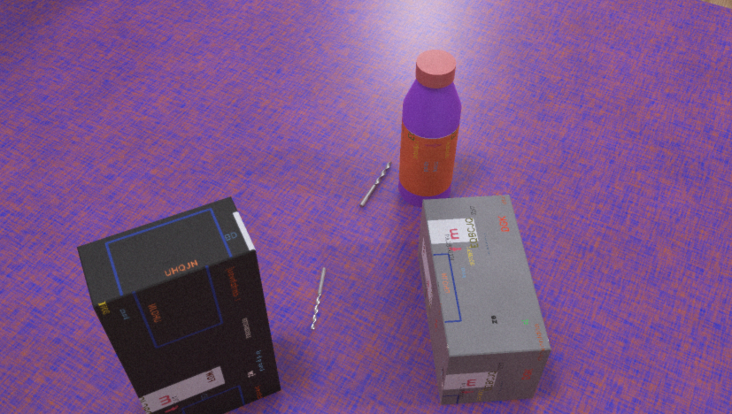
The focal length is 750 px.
The distance between the lens and the bottle near (429, 129) is 58.7 cm.
Comparing how far pixel (74, 141) and pixel (422, 302) are from the camera, the farther is pixel (74, 141).
In camera coordinates, the box near (480, 301) has a depth of 51.2 cm.
Comparing how far pixel (465, 390) and pixel (253, 182) are from the camera, the farther is pixel (253, 182).
Measured from the camera, pixel (501, 376) is 51.2 cm away.
Seen from the camera, pixel (254, 346) lies at a depth of 48.7 cm.
